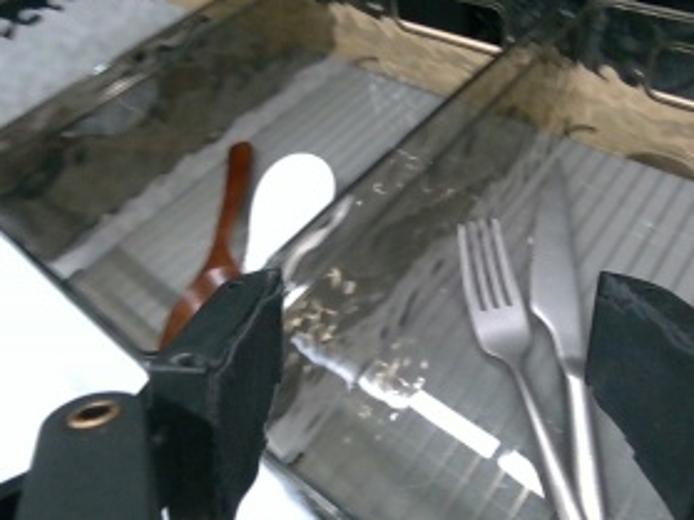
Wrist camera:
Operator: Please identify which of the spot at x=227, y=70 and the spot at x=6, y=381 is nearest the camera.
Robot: The spot at x=6, y=381
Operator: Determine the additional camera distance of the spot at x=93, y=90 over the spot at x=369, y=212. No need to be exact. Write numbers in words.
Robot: Eight centimetres
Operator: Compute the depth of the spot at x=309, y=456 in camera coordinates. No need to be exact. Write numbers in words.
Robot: Twenty-two centimetres
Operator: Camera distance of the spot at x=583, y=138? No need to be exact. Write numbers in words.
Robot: Thirty centimetres
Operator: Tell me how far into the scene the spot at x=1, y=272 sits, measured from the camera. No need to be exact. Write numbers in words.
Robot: Thirty-two centimetres
